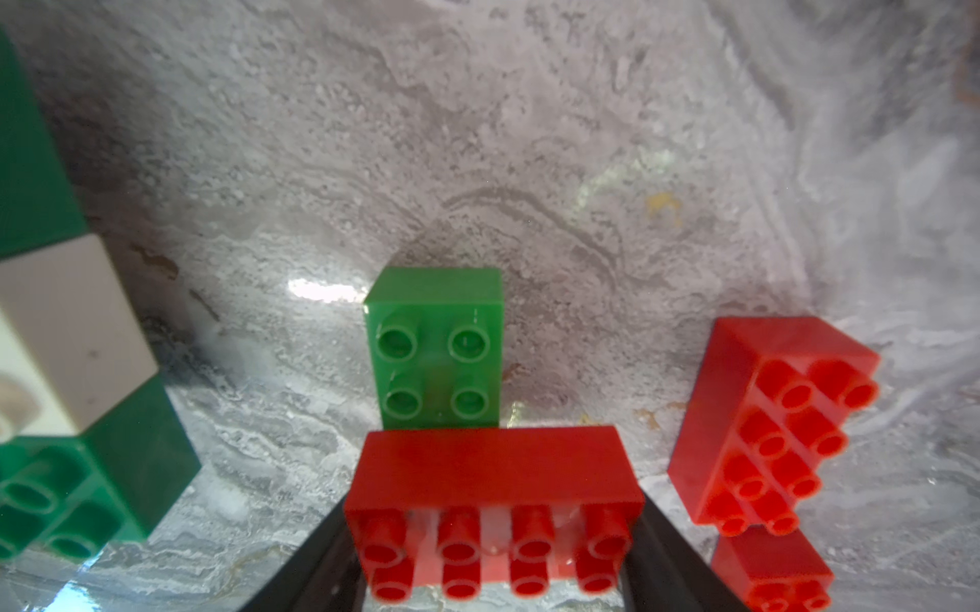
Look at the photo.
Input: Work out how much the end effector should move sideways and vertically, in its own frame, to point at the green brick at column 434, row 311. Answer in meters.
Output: It's 0.013 m left and 0.051 m up in the gripper's frame.
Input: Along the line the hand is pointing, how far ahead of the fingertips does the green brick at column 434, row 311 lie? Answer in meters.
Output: Around 0.006 m to go.
